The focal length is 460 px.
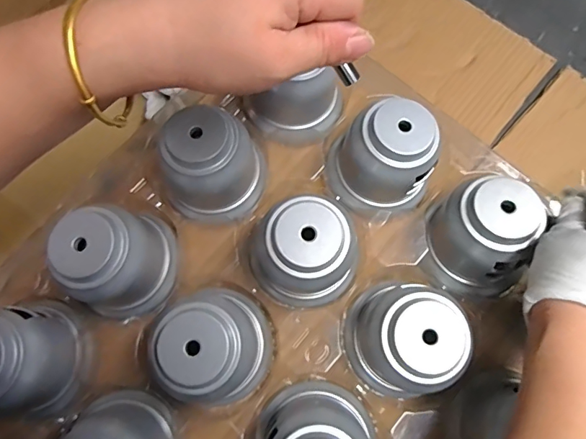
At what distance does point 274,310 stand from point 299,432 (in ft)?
0.38

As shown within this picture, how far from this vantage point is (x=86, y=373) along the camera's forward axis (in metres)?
0.37

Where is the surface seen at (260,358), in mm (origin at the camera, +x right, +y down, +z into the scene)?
(-26, 110, 364)

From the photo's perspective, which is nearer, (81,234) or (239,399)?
(81,234)

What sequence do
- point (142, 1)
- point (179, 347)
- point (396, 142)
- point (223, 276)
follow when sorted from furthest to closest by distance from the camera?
point (223, 276), point (396, 142), point (179, 347), point (142, 1)

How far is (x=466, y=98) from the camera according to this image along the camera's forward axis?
0.55 m

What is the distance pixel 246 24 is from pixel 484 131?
16.48 inches

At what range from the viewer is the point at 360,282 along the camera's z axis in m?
0.39

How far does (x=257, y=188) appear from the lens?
403mm

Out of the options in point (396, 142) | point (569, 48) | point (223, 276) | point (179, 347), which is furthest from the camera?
point (569, 48)

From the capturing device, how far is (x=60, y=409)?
367 millimetres

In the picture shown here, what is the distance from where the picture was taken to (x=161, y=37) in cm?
20.1

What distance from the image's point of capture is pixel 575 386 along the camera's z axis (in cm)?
23.6

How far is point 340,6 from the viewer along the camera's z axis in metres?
0.21

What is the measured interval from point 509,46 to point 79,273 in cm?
53.5

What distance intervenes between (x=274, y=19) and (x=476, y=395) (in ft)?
1.03

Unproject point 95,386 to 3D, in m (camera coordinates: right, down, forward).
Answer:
(-0.158, 0.134, 0.371)

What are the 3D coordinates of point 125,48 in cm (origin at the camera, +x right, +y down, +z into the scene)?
(-7.2, -7.4, 20.0)

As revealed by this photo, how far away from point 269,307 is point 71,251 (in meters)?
0.16

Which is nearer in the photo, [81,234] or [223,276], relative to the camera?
[81,234]

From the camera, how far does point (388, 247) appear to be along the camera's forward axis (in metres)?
0.41

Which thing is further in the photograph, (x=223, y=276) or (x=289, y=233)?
(x=223, y=276)

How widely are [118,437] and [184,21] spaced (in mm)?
268
